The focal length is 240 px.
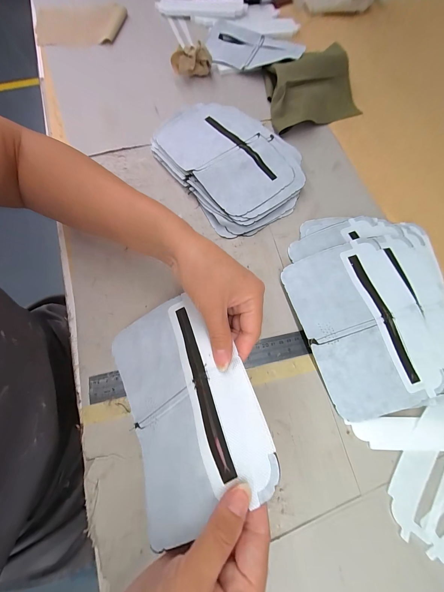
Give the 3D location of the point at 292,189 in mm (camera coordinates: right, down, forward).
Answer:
(103, -156, 351)

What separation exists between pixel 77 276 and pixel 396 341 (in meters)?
0.39

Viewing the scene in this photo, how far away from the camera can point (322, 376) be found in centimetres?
27.4

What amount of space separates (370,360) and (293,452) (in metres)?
0.13

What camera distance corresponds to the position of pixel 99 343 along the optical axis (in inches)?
11.00

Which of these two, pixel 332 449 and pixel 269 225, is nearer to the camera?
pixel 332 449

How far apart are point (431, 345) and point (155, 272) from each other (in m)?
0.34

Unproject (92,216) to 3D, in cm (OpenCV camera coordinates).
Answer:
(-13.7, -8.4, 25.4)

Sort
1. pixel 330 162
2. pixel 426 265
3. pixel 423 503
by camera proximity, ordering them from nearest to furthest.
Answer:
pixel 423 503, pixel 426 265, pixel 330 162

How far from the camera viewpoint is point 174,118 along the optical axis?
0.39 metres

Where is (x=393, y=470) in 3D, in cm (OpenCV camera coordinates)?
(17.9, 18.2, 24.9)

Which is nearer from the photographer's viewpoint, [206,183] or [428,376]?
[428,376]

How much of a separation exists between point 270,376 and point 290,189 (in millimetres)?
264

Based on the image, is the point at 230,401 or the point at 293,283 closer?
the point at 230,401

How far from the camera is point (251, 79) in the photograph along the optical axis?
1.518 feet

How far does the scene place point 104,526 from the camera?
22.0cm

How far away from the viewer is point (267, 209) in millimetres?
339

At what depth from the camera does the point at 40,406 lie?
0.22m

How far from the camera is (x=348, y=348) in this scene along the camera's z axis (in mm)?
276

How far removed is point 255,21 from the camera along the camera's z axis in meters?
0.51

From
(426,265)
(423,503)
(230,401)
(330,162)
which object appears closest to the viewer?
(230,401)

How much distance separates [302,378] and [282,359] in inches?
1.17

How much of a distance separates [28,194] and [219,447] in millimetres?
309
